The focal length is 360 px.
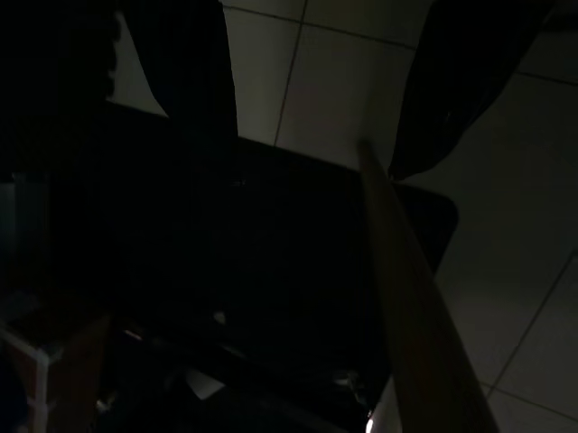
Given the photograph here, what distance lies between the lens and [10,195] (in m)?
0.830

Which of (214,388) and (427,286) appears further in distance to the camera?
(214,388)

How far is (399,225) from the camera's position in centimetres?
35.9

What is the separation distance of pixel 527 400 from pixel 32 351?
1026 mm

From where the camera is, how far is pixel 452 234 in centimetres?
71.6

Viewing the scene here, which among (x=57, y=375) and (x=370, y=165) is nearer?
(x=370, y=165)

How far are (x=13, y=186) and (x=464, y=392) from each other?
98.9 cm

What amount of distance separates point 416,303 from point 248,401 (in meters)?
0.817

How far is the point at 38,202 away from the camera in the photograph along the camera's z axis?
0.898 metres

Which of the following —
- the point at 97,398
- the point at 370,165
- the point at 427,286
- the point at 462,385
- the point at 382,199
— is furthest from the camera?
the point at 97,398

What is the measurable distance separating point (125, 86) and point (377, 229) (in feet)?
2.394

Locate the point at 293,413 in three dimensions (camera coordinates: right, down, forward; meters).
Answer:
(0.005, 0.479, 0.897)

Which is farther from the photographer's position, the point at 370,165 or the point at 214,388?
the point at 214,388

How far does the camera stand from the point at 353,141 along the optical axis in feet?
2.320

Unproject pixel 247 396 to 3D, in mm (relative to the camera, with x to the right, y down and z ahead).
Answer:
(-114, 449, 925)

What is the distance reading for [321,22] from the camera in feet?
2.154

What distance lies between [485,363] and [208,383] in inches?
26.72

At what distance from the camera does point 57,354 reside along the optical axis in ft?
2.341

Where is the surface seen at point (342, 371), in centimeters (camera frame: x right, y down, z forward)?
(12.3, 35.4, 85.5)

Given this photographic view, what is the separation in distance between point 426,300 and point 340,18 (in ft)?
1.907

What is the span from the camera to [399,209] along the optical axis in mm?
401

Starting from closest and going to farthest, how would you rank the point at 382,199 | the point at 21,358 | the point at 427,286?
the point at 427,286 < the point at 382,199 < the point at 21,358

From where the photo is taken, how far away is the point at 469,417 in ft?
0.563
